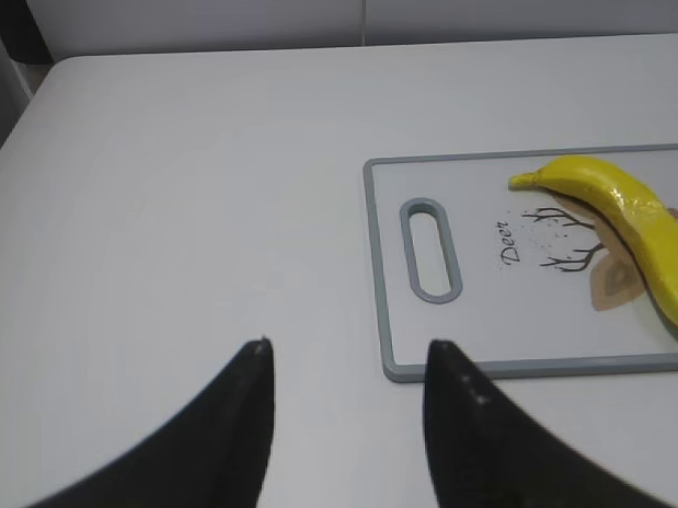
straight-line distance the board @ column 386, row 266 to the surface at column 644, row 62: 0.42 m
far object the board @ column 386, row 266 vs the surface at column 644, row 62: the surface at column 644, row 62
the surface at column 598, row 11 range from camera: 0.65 m
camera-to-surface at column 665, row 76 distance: 0.59 m
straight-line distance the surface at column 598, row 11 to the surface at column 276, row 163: 0.45 m
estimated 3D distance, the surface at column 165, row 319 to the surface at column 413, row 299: 0.19 m
